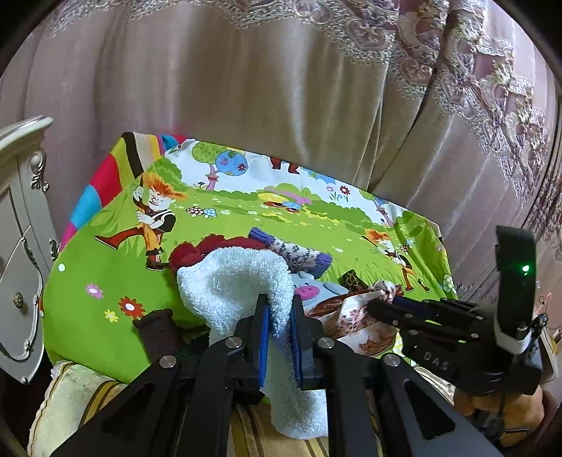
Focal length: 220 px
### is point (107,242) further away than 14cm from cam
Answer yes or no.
yes

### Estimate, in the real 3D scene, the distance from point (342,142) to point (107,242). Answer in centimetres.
65.8

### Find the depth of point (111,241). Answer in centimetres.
24.8

